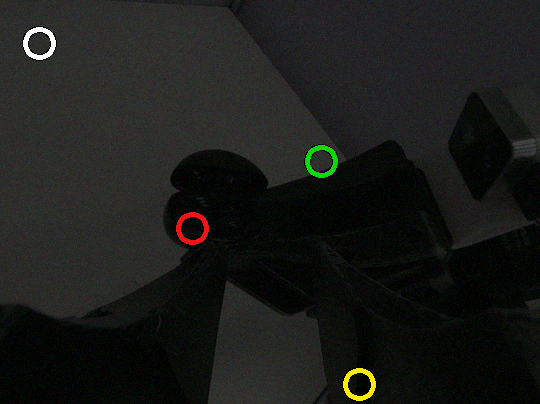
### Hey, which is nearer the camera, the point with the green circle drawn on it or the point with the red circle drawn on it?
point with the red circle drawn on it

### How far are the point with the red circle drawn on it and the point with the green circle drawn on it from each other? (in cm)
52.8

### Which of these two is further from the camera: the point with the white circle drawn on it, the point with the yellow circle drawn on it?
point with the white circle drawn on it

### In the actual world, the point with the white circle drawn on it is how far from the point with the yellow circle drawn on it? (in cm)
59.0

